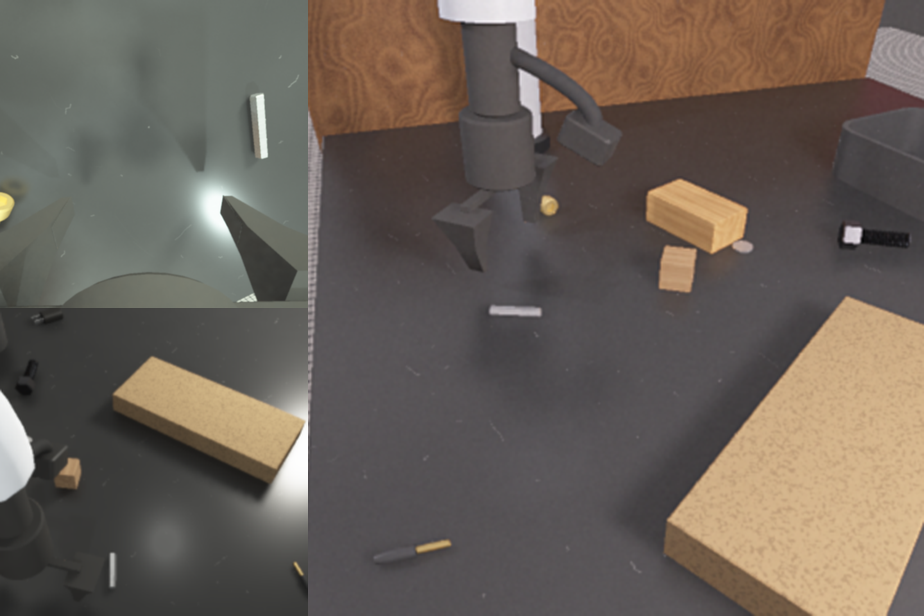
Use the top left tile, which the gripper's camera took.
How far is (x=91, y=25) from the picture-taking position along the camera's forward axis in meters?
0.100

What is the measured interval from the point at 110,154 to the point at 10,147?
6.4 centimetres

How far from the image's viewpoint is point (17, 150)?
124 mm

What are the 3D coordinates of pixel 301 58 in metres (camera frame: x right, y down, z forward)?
(0.085, -0.055, 0.113)

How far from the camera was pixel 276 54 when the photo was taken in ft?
0.364

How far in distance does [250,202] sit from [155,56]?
4.98 inches

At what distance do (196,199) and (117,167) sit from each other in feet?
0.211

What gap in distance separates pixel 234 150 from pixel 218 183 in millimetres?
28

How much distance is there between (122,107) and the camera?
11.7 cm

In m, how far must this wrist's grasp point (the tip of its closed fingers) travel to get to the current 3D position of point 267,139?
0.092

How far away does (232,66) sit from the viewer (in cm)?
11.2

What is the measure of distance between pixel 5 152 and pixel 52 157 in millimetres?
29

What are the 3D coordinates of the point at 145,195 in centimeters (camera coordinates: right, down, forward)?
(-0.7, 3.1, 14.3)

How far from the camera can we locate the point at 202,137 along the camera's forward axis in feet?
0.420

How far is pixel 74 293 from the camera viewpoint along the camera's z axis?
0.599 feet

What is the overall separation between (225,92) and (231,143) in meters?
0.035

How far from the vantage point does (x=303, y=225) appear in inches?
6.49

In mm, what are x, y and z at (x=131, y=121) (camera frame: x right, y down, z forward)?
(-14, -21, 121)

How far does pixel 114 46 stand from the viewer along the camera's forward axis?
0.342 ft
